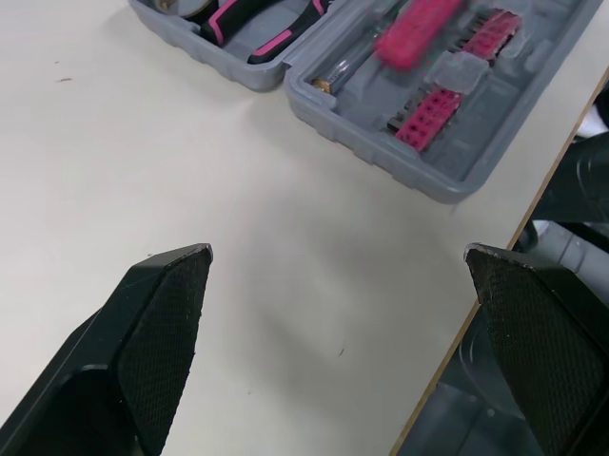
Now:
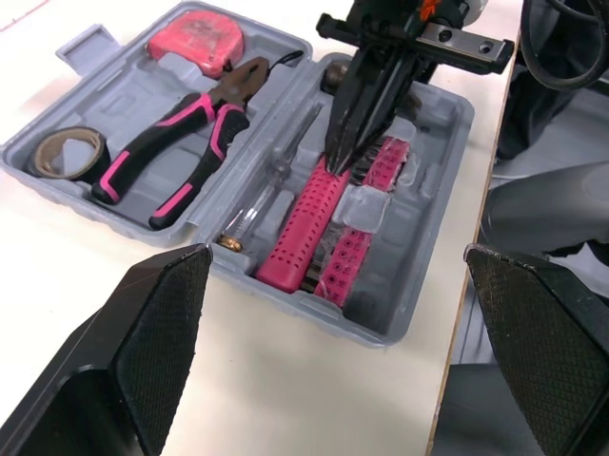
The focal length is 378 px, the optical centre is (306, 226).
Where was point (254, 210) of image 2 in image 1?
[347, 62]
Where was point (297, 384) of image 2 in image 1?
[364, 218]
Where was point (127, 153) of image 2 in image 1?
[234, 0]
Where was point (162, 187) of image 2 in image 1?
[263, 35]
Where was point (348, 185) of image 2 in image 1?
[446, 51]
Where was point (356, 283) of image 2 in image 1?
[437, 141]
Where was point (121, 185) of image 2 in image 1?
[226, 30]
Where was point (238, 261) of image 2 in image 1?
[326, 100]
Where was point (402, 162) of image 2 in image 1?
[510, 35]
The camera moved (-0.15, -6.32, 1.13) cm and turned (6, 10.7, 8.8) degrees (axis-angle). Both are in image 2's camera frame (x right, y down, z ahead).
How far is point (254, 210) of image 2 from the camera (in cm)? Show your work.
In image 1: (347, 62)
Lens distortion: small
With the camera's turn undone = (347, 62) rotated by (-6, -10.7, -8.8) degrees = (254, 108)
Shift in y = 108 - 210 = -102 px
Pixels from centre = 108 - 226 = -118 px
Depth = (focal length × move down - pixels from centre × move ahead) / shift = (378 × (-6.32) - (-118) × 1.13) / (-102) = (-2388.96 - (-133.34)) / (-102) = -2255.62 / (-102) = 22.1 cm
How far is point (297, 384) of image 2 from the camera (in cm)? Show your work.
In image 1: (364, 218)
Lens distortion: small
With the camera's turn undone = (364, 218) rotated by (-6, -10.7, -8.8) degrees = (294, 254)
Shift in y = 254 - 384 = -130 px
Pixels from centre = 254 - 226 = 28 px
Depth = (focal length × move down - pixels from centre × move ahead) / shift = (378 × (-6.32) - 28 × 1.13) / (-130) = (-2388.96 - 31.64) / (-130) = -2420.6 / (-130) = 18.6 cm
